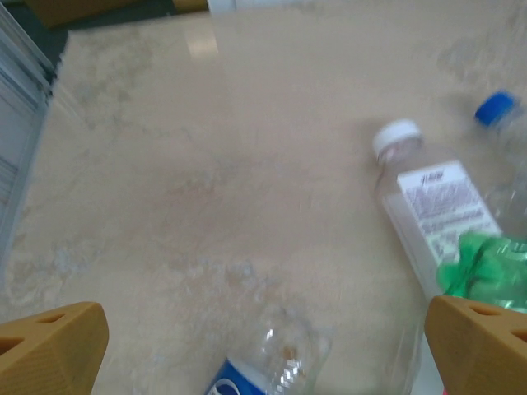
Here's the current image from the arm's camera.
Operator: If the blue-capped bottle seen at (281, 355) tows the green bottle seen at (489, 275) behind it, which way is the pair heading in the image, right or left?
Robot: left
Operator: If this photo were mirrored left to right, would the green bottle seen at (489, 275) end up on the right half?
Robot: no
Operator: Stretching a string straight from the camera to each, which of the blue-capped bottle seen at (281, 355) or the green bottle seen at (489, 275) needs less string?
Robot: the green bottle
